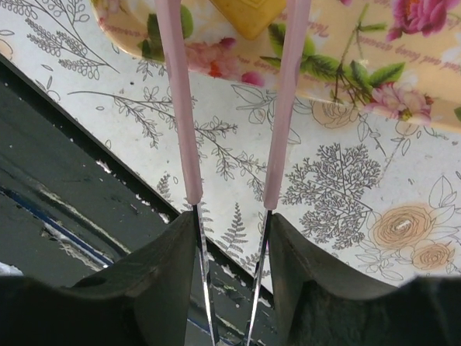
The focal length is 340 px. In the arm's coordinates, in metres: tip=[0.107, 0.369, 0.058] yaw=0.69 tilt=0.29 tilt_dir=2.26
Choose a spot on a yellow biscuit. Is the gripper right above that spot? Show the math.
Yellow biscuit: pixel (250, 4)
Spot straight below the gripper: (232, 157)
Error right in the image ≈ 0.008 m
Error up in the image ≈ 0.080 m
Image right, in the arm's axes = (cos(yaw), sin(yaw)) = (cos(0.69), sin(0.69)) = (0.771, 0.637)
Image up, in the arm's axes = (-sin(yaw), cos(yaw)) = (-0.637, 0.771)
Move = error right × image right + error up × image up = 0.008 × (0.771, 0.637) + 0.080 × (-0.637, 0.771) = (-0.045, 0.067) m
New position = tip + move = (0.107, 0.369) + (-0.045, 0.067) = (0.062, 0.436) m
Length of the move = √((-0.045)² + 0.067²) = 0.081 m
Lined up (within 0.02 m)? 0.081 ≥ 0.02, so no
